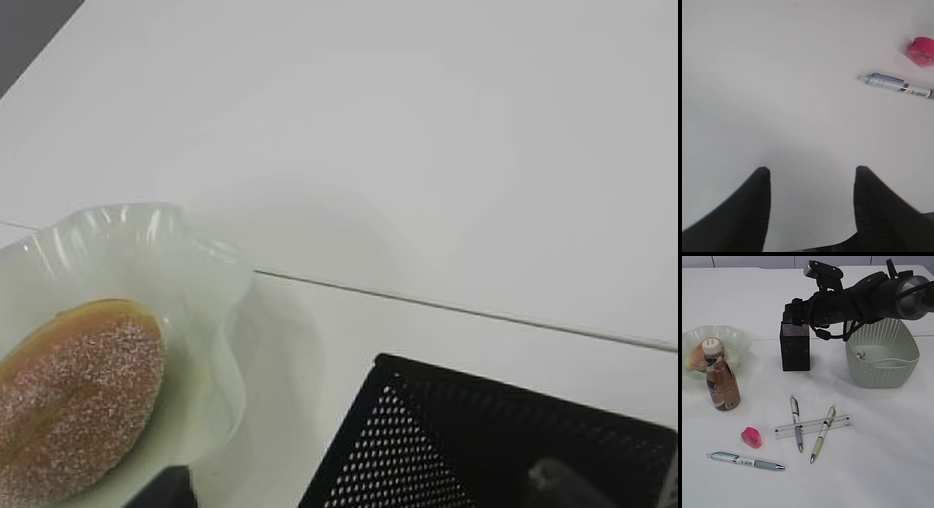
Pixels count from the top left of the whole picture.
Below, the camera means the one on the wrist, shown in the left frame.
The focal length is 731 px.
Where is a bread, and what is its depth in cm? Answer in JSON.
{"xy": [54, 405], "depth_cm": 30.2}
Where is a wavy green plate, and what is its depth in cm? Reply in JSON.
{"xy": [203, 286], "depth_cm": 34.4}
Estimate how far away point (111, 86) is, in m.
0.576
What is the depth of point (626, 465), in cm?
15.7
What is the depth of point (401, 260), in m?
0.348
